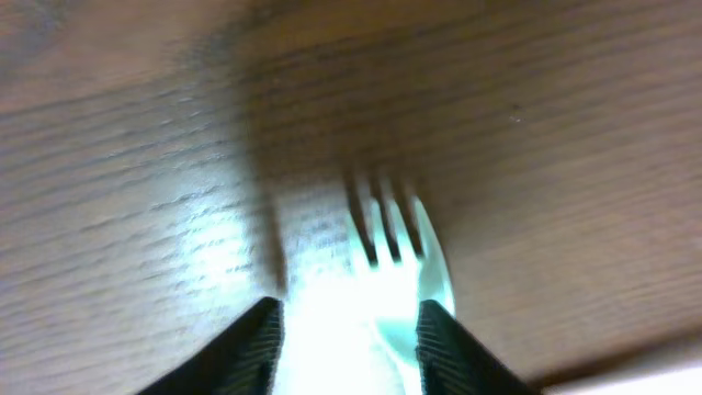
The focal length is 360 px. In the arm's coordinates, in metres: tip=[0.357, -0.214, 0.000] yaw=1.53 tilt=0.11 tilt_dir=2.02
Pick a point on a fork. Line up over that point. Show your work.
Fork: at (410, 280)
Spot straight below the gripper: (343, 299)
Offset right in the picture ≈ 0.019 m
Offset up in the picture ≈ 0.007 m
Picture right, in the arm's axes = (cos(yaw), sin(yaw)) = (cos(1.53), sin(1.53)) = (0.041, 0.999)
Picture up, in the arm's axes = (-sin(yaw), cos(yaw)) = (-0.999, 0.041)
Move = offset right × picture right + offset up × picture up = 0.019 × (0.041, 0.999) + 0.007 × (-0.999, 0.041) = (-0.006, 0.019) m
Goal = tip + move = (0.357, -0.214) + (-0.006, 0.019) = (0.351, -0.195) m
Length of the move = √((-0.006)² + 0.019²) = 0.01992 m
Lined up to begin with (within 0.02 m)? 0.01992 < 0.02, so yes
